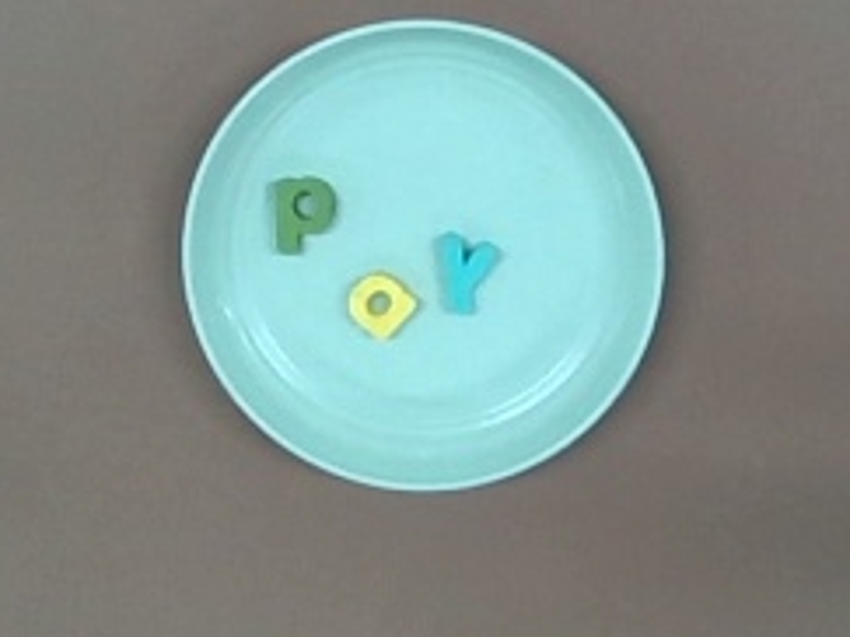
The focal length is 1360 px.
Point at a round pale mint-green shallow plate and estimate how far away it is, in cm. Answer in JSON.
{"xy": [438, 131], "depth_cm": 56.9}
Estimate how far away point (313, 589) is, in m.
0.612
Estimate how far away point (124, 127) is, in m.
0.576
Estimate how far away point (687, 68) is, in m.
0.568
